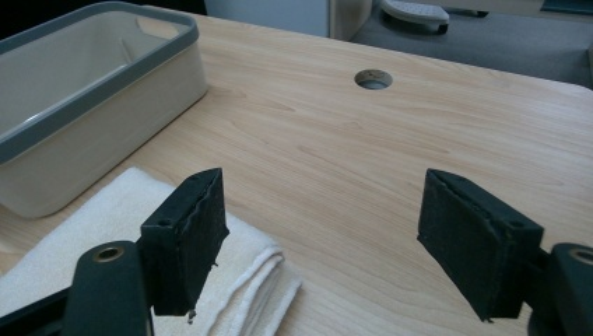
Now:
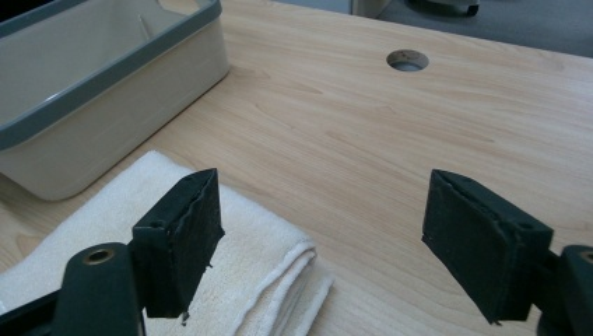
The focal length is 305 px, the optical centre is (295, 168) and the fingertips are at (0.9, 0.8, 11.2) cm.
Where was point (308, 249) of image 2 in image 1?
[275, 254]
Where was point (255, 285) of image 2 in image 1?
[227, 287]
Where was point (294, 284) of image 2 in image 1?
[263, 286]
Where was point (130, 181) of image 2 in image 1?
[111, 196]
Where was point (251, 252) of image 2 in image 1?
[223, 258]
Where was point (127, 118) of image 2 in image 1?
[109, 137]
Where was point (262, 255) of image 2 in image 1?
[233, 260]
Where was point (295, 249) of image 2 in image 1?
[264, 254]
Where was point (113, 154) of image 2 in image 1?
[95, 172]
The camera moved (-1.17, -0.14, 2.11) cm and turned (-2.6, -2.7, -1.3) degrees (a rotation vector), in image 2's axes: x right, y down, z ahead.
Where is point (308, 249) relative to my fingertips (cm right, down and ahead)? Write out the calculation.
Match in image 1: (275, 254)
Lens distortion: small
With the camera's turn undone = (275, 254) rotated by (2.6, 2.7, 1.3) degrees = (288, 239)
Shift in x = 288 - 308 = -20 px
Pixels from centre = 288 - 295 = -7 px
Depth = (focal length * move right - pixels from centre * move ahead) / shift = (305 * (-1.17) - (-7) * 2.11) / (-20) = (-356.85 - (-14.77)) / (-20) = -342.08 / (-20) = 17.1 cm
Right of the camera = (x - centre x) * depth / focal length = (308 - 295) * 17.1 / 305 = 0.7 cm
Down from the camera = (y - centre y) * depth / focal length = (249 - 168) * 17.1 / 305 = 4.5 cm
From the fingertips = (right, down, depth) - fingertips = (0.7, 4.5, 17.1) - (0.9, 0.8, 11.2) = (-0.2, 3.7, 5.9) cm
Between the fingers? no
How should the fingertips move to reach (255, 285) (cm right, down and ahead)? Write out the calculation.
Match in image 1: (227, 287)
Lens distortion: small
With the camera's turn undone = (227, 287) rotated by (2.6, 2.7, 1.3) degrees = (240, 269)
Shift in y = 269 - 285 = -16 px
Pixels from centre = 269 - 168 = 101 px
Depth = (focal length * move down - pixels from centre * move ahead) / shift = (305 * (-0.14) - 101 * 2.11) / (-16) = (-42.7 - 213.11) / (-16) = -255.81 / (-16) = 16.0 cm
Right of the camera = (x - centre x) * depth / focal length = (255 - 295) * 16.0 / 305 = -2.1 cm
Down from the camera = (y - centre y) * depth / focal length = (285 - 168) * 16.0 / 305 = 6.1 cm
From the fingertips = (right, down, depth) - fingertips = (-2.1, 6.1, 16.0) - (0.9, 0.8, 11.2) = (-3.0, 5.3, 4.8) cm
Between the fingers? no
